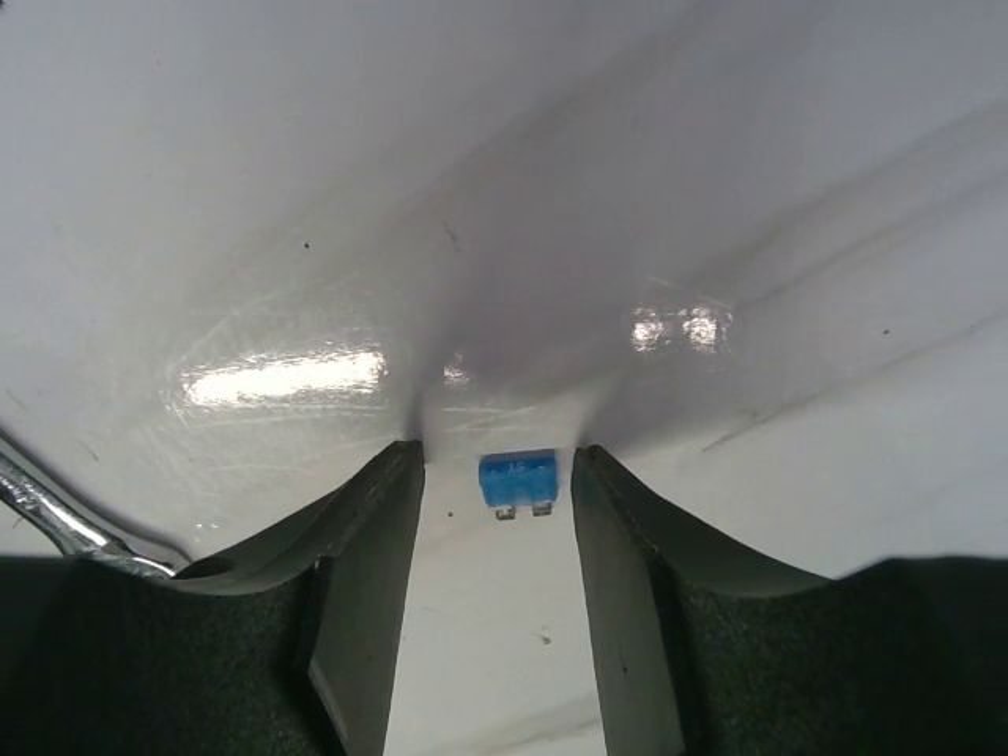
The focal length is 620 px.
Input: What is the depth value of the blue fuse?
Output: 6.0 inches
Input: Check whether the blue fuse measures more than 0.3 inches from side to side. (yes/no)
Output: yes
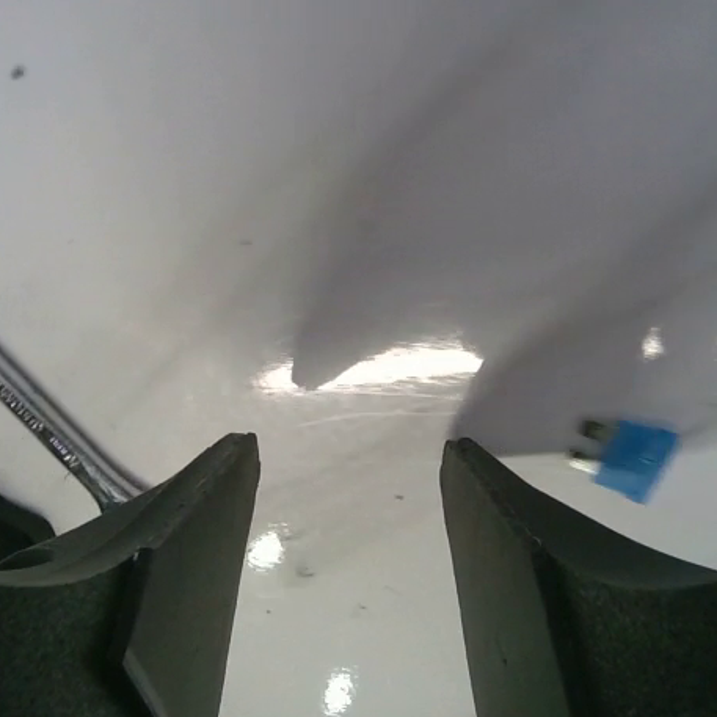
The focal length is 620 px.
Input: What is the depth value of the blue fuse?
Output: 5.4 inches
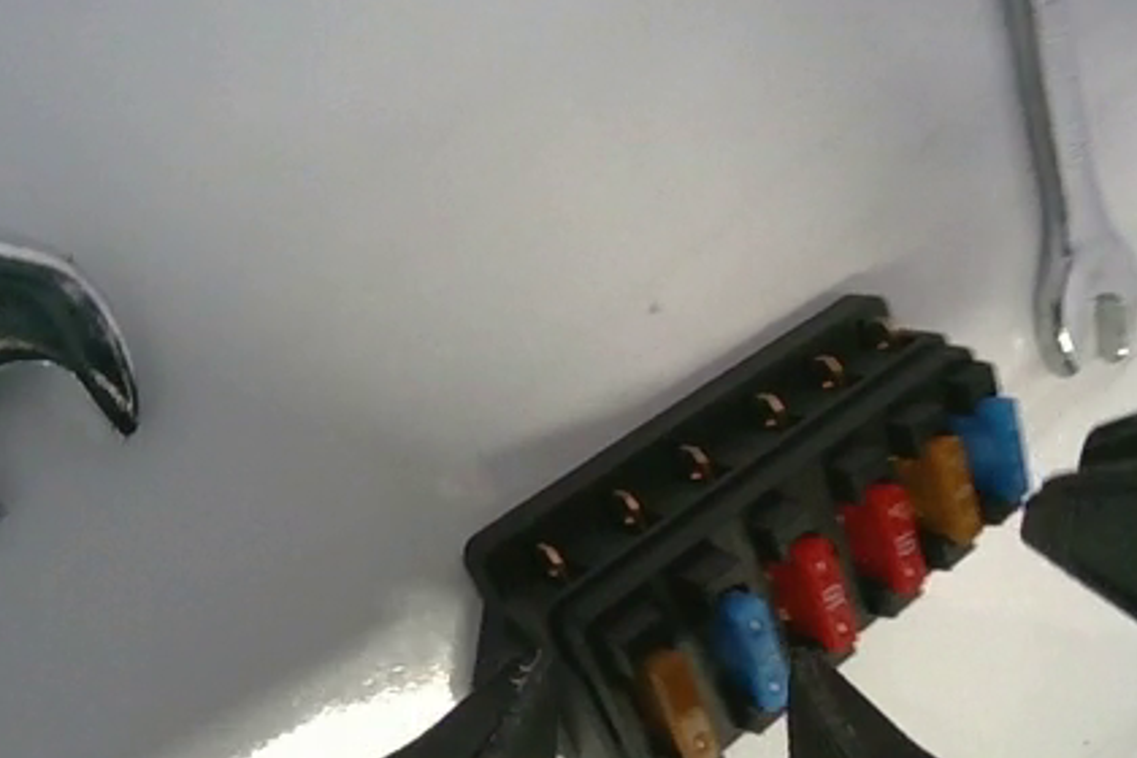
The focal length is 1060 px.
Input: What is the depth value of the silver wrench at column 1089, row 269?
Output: 9.6 inches
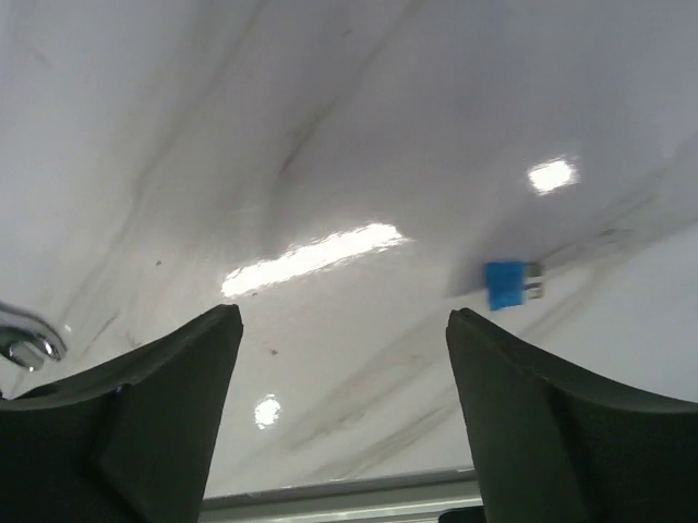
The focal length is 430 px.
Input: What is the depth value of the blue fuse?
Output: 6.0 inches
